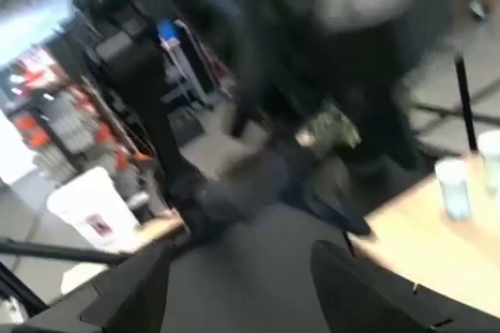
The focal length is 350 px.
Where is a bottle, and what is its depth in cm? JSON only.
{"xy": [453, 183], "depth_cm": 36.6}
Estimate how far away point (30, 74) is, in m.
2.906
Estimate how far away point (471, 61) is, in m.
2.310
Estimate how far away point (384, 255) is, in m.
0.384
